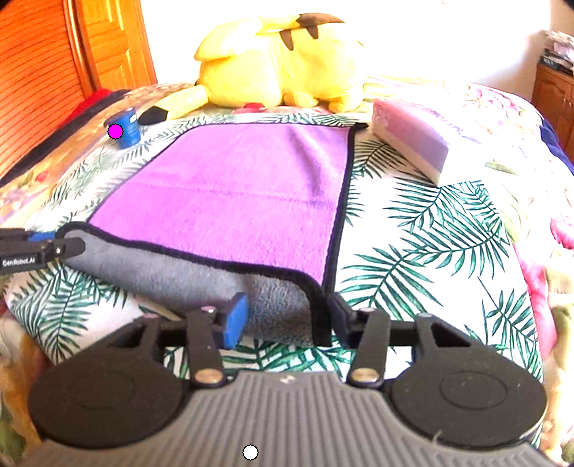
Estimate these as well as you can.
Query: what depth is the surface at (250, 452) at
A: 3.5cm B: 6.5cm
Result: A: 3.5cm
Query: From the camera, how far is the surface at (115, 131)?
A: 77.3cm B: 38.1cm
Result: B: 38.1cm
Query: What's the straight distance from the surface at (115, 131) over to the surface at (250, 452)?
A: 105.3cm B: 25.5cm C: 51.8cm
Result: C: 51.8cm
